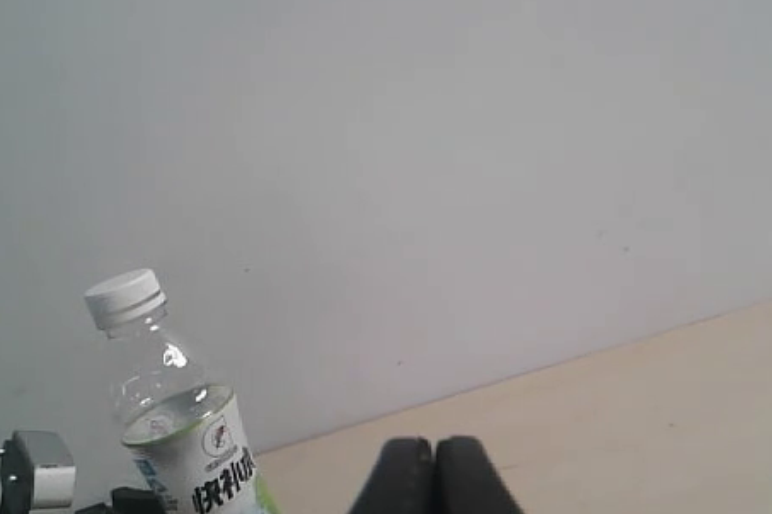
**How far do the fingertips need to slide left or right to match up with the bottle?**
left: 4.7 inches

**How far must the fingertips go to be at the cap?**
14.4 inches

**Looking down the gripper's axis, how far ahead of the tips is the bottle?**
11.7 inches

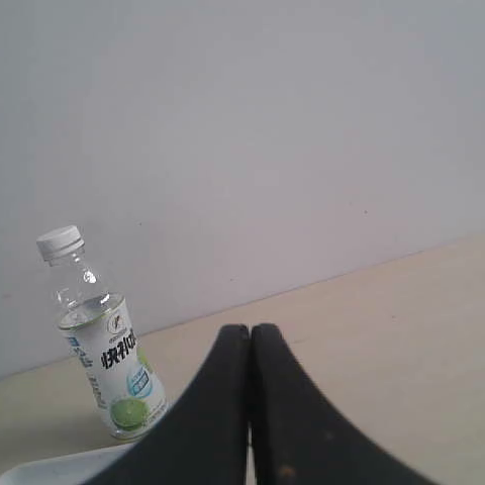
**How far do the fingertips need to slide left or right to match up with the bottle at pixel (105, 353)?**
left: 5.1 inches

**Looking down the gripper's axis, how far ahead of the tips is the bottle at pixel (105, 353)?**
11.7 inches

